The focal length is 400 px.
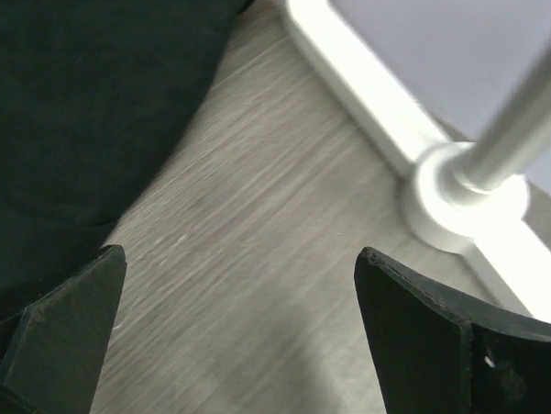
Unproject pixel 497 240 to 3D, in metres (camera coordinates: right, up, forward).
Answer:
(0.114, -0.018, 0.213)

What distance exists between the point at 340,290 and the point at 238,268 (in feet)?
0.182

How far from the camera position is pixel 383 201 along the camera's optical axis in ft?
0.792

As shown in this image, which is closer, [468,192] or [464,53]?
[468,192]

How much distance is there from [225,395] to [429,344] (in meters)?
0.125

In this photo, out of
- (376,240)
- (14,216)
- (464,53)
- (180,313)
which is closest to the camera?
(14,216)

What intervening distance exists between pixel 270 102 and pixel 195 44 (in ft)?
0.257

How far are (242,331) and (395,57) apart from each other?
21.5cm

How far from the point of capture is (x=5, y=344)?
2.84 inches

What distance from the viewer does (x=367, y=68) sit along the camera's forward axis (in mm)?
262

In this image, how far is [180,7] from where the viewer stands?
0.620 ft

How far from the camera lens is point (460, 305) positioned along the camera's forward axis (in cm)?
9.1

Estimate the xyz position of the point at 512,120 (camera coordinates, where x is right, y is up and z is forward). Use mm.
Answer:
(93, 34, 163)

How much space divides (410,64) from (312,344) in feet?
0.663

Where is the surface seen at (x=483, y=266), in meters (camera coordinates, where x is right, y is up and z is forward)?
(0.110, -0.032, 0.219)

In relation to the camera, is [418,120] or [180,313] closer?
[180,313]

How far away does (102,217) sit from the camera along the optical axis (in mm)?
202

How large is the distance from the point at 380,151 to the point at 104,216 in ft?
0.560

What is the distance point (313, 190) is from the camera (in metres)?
0.241

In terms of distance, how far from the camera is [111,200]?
0.663 ft

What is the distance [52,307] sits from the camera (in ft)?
0.296

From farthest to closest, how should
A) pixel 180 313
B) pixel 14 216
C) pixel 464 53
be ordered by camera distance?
pixel 464 53 → pixel 180 313 → pixel 14 216
